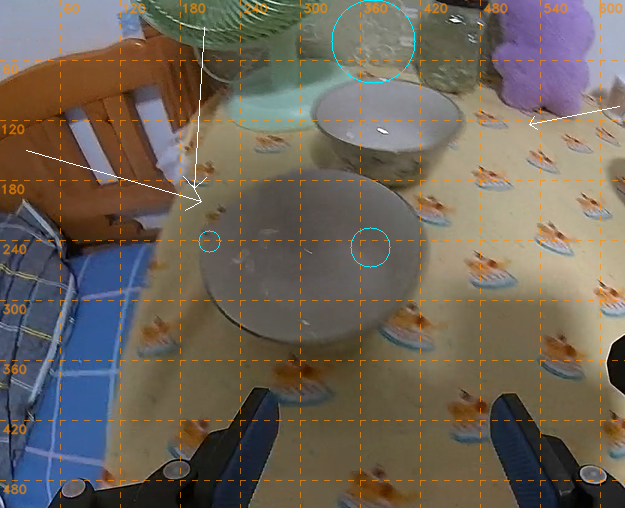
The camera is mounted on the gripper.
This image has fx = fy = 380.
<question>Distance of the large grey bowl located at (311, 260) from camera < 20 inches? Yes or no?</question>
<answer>yes</answer>
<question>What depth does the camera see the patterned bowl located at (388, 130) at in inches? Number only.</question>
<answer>13.7</answer>
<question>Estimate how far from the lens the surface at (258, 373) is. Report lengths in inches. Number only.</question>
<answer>9.6</answer>
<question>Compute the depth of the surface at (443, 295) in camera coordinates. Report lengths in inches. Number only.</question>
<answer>10.4</answer>
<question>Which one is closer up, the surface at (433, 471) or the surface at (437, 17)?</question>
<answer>surface at (433, 471)</answer>
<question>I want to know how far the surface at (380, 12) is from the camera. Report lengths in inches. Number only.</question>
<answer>17.9</answer>
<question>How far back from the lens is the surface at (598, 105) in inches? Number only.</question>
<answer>17.6</answer>
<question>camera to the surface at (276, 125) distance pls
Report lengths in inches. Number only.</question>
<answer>16.4</answer>
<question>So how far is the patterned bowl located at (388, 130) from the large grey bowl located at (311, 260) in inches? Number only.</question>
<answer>6.7</answer>
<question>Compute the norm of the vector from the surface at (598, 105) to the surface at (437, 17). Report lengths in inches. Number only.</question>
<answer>12.2</answer>
